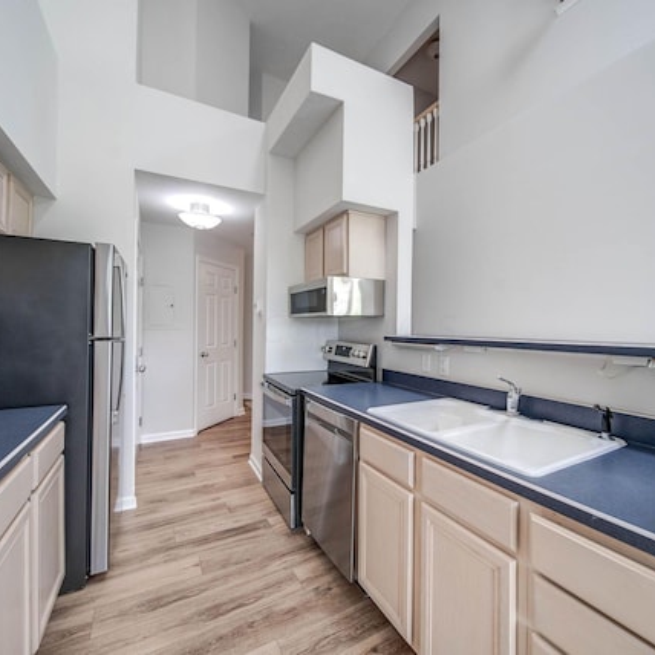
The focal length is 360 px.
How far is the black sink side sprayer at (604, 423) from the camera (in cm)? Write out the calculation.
Edge pixels: (599, 404), (609, 439)
Actual span ≈ 13.6 cm
Span in the image = √((609 - 599)² + (439 - 404)²) = 36 px
Depth = focal length · actual span / span in the image = 360 · 13.6 / 36 = 136.0 cm
